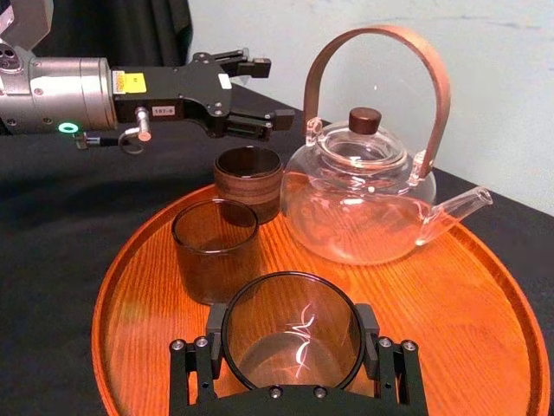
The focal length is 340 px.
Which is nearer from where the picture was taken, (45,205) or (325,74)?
(45,205)

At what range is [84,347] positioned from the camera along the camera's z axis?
0.244 metres

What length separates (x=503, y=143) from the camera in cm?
40.6

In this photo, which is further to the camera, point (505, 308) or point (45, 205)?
point (45, 205)

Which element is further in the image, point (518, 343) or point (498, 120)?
point (498, 120)

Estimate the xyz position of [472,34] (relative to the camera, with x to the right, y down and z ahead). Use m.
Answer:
(0.224, -0.207, 0.390)

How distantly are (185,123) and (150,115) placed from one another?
31.4 centimetres

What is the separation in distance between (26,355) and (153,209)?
0.184m

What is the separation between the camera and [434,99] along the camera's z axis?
452 mm

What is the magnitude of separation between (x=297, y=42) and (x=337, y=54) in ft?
0.315

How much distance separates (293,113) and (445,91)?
0.411 feet

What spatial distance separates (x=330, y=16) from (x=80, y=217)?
461 mm

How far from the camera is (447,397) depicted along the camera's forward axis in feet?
0.708

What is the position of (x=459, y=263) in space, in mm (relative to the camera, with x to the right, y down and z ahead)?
(166, 47, 312)

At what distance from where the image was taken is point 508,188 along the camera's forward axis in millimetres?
420

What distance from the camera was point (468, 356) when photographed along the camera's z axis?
23.8 cm

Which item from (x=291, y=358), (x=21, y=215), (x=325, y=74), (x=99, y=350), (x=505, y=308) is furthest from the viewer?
(x=325, y=74)

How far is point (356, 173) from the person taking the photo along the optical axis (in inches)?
11.09

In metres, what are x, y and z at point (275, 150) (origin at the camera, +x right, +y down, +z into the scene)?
(-0.005, -0.094, 0.510)

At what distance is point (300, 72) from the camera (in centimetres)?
62.3

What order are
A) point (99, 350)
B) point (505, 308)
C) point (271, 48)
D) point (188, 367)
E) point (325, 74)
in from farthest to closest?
point (271, 48) → point (325, 74) → point (505, 308) → point (99, 350) → point (188, 367)

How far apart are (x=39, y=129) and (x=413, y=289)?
1.101 feet

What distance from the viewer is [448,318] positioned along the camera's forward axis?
26.4 cm
